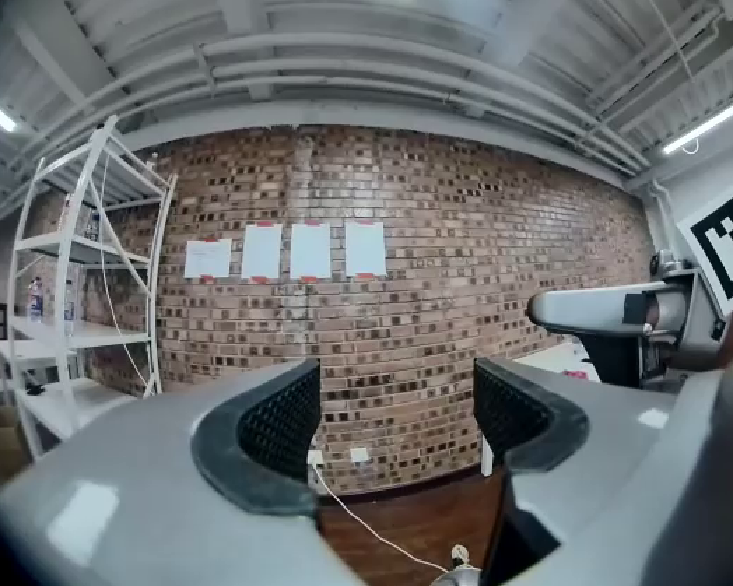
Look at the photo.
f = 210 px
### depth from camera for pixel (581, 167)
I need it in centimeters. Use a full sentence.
Pixel (581, 167) has a depth from the camera of 134.5 centimeters.

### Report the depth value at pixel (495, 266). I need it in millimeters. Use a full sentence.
The range from the camera to pixel (495, 266) is 1183 millimeters.

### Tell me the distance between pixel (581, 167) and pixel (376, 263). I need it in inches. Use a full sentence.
Taking depth into account, pixel (581, 167) and pixel (376, 263) are 101.2 inches apart.

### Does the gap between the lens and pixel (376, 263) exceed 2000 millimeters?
No.

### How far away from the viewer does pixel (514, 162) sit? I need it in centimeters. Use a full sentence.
Measured from the camera, pixel (514, 162) is 126.0 centimeters away.

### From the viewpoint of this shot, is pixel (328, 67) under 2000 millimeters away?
Yes.

